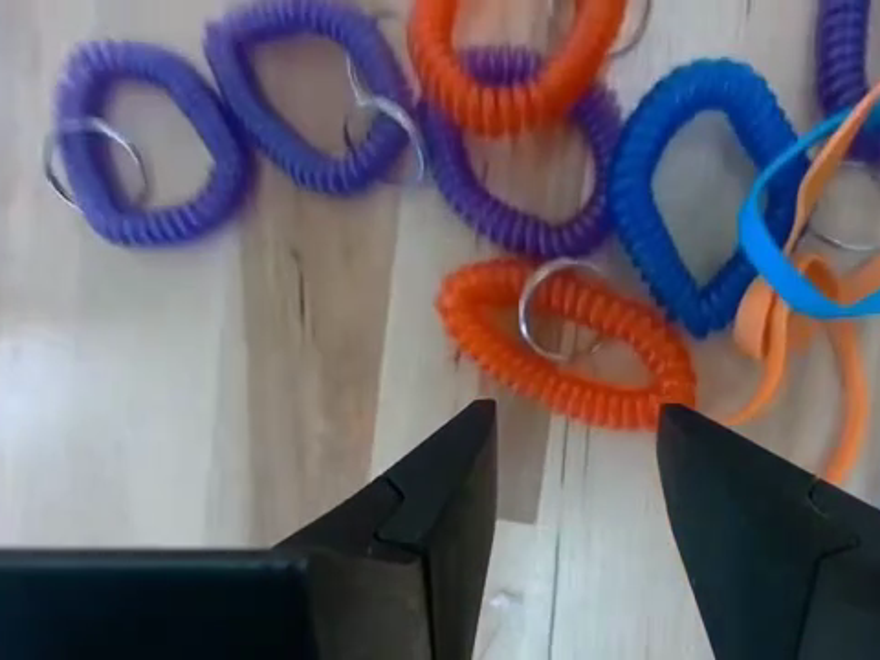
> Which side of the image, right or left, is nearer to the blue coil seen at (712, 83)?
right
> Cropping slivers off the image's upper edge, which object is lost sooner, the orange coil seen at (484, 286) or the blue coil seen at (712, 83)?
the blue coil
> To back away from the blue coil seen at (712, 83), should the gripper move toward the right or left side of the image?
left
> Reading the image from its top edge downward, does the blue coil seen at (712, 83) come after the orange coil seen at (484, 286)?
no
